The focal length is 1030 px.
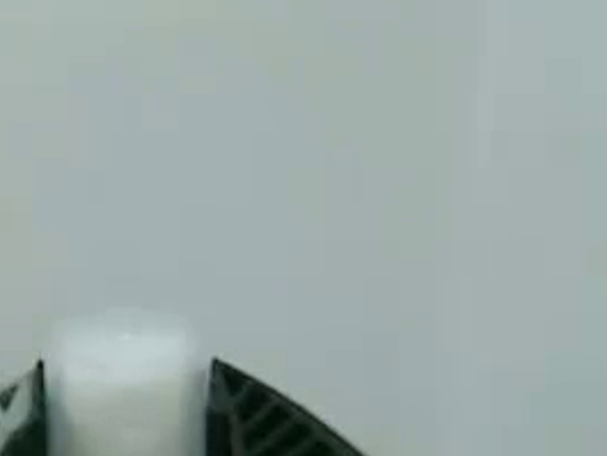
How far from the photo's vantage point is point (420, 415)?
86.5 centimetres

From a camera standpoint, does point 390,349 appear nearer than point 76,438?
No

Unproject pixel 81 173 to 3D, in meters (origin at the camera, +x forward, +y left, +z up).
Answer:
(0.610, 0.133, 0.033)

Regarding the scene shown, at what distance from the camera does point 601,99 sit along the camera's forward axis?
31.54 inches

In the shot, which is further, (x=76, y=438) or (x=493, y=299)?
(x=493, y=299)

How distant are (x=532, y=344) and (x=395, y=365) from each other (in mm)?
107

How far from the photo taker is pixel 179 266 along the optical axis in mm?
671

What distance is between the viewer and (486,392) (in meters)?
0.866

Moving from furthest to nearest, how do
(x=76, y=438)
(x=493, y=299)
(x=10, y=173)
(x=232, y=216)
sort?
(x=493, y=299)
(x=232, y=216)
(x=10, y=173)
(x=76, y=438)

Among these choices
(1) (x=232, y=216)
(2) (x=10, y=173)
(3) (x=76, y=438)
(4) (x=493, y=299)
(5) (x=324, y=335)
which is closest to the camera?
(3) (x=76, y=438)

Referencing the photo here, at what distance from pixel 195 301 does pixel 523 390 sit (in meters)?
0.303

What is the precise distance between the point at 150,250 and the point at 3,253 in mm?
105

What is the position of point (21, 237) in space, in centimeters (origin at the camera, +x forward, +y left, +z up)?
(58.6, 16.3, -0.6)

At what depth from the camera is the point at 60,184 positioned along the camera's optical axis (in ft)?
1.972

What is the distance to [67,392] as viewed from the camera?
122 mm

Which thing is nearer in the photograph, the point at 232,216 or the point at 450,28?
the point at 232,216

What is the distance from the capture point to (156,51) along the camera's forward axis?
0.639m

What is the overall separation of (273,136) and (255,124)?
1.9 cm

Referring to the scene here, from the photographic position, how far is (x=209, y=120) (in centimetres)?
67.5

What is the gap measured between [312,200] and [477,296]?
0.194 m

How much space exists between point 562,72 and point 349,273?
0.226 metres

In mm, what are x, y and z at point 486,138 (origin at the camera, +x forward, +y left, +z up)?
(862, -147, 73)

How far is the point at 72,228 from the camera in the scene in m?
0.610
